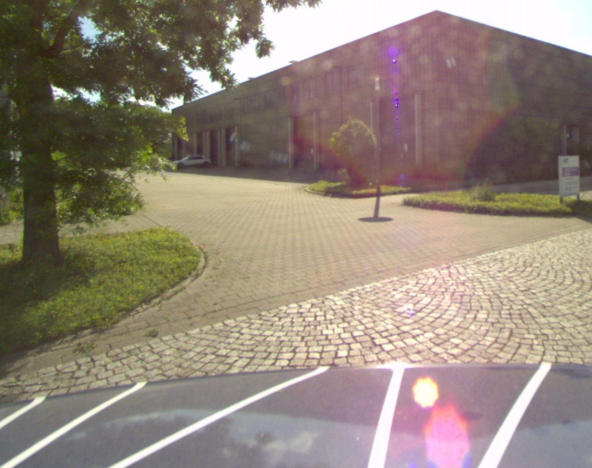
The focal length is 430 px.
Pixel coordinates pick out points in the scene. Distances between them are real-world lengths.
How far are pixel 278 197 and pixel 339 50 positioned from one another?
22582 millimetres

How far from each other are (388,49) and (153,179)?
84.1 ft

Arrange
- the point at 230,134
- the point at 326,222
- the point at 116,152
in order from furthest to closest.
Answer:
the point at 230,134 > the point at 326,222 > the point at 116,152

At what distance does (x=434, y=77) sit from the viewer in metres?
24.6

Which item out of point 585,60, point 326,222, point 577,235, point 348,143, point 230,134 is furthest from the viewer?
point 230,134

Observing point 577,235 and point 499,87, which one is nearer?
point 577,235

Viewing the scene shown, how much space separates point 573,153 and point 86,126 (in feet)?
106

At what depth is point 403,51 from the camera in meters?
24.8

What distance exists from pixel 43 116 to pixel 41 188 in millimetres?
878

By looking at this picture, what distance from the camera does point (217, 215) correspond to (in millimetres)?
12054

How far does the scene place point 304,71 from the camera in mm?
39402

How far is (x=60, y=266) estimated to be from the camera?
21.4 feet

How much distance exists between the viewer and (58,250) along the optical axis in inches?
263

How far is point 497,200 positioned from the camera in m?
11.0

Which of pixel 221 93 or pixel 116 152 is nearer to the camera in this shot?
pixel 221 93

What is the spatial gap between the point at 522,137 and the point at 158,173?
2243 cm

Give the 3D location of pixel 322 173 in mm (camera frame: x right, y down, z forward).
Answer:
(1964, -4226, 30872)

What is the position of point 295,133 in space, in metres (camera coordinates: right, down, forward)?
(0.07, -9.65, 41.80)

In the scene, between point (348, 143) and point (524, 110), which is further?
point (524, 110)

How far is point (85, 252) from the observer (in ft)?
25.3

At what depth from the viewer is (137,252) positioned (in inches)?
290

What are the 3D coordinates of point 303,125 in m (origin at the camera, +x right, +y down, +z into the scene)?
(0.83, -10.19, 41.11)

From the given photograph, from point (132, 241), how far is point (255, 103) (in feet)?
143
